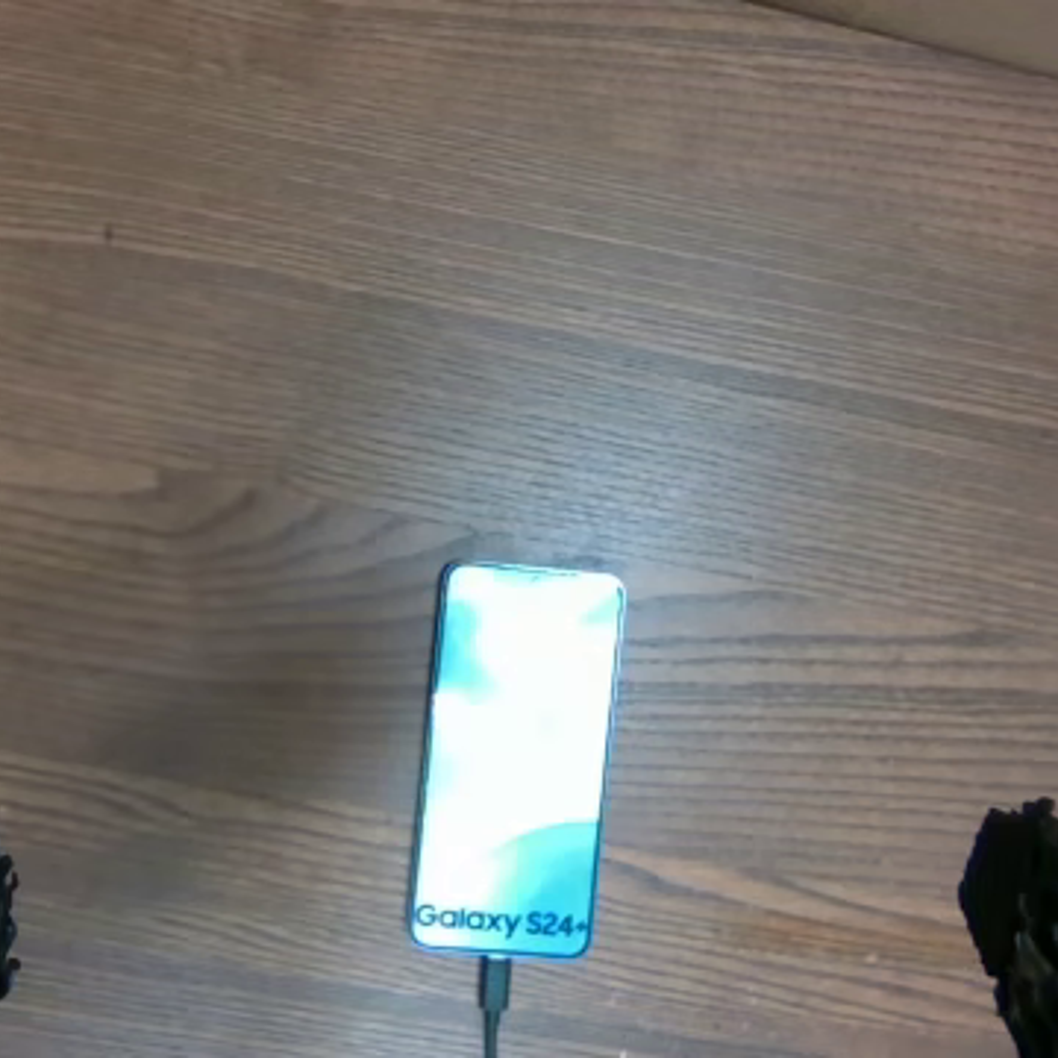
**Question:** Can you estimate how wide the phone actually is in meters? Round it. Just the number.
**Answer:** 0.07

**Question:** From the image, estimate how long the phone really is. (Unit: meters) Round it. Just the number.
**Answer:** 0.16

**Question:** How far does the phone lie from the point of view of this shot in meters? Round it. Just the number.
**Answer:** 0.39

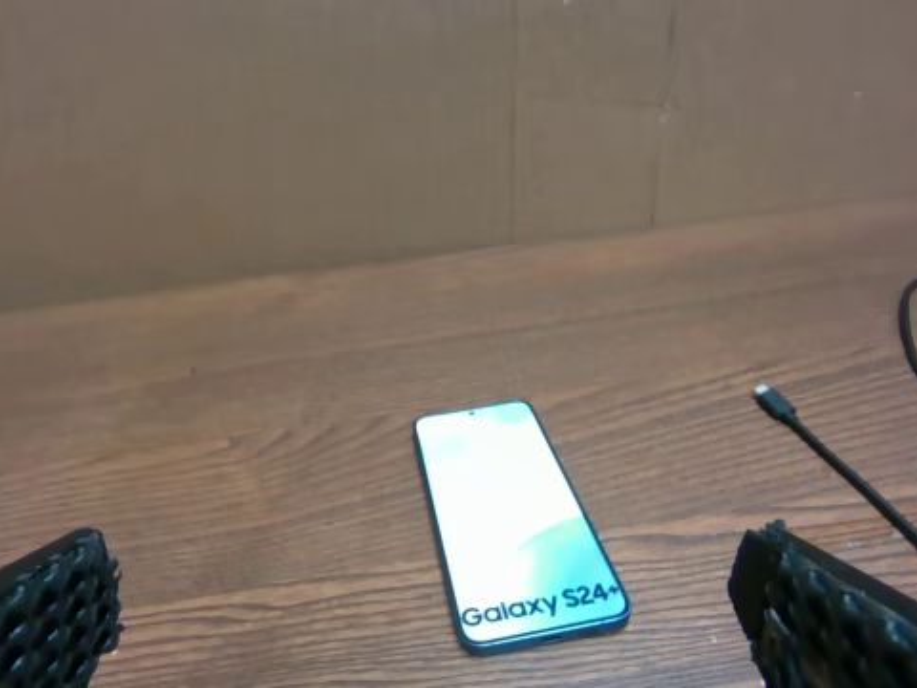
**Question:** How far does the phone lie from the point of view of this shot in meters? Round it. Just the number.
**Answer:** 0.27

